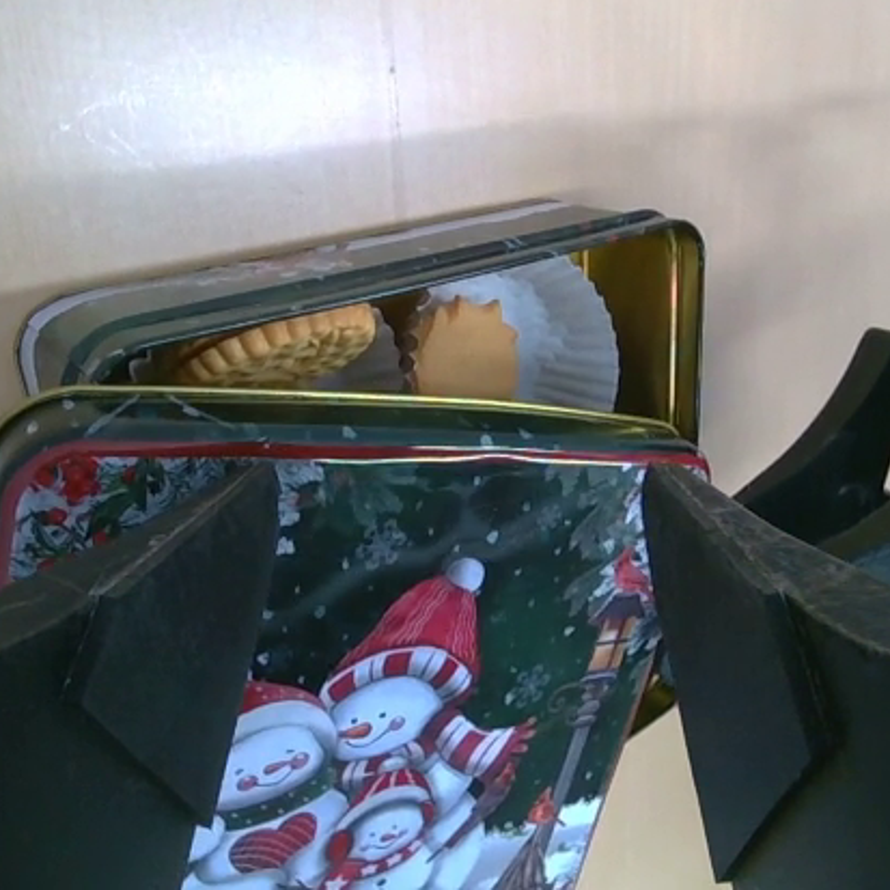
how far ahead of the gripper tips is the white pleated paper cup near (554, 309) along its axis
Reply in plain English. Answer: 9.4 cm along the approach axis.
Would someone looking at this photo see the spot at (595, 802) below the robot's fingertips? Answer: Yes.
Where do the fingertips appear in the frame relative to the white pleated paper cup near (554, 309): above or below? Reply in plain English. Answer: The fingertips appear below the white pleated paper cup near (554, 309) in the frame.
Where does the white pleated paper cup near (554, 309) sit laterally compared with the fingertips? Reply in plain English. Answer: Maybe 2.5 cm to the right.
